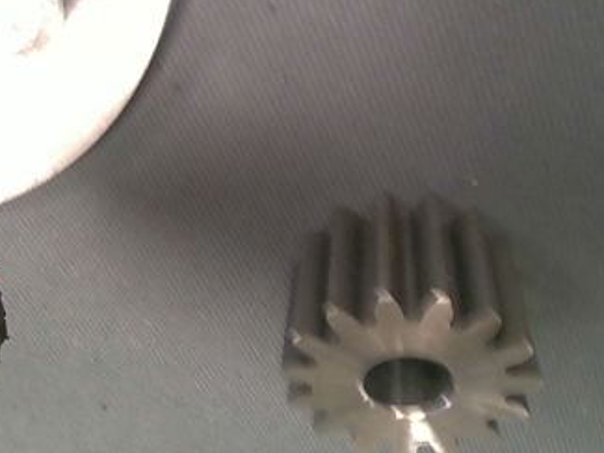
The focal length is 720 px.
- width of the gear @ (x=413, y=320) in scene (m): 0.040
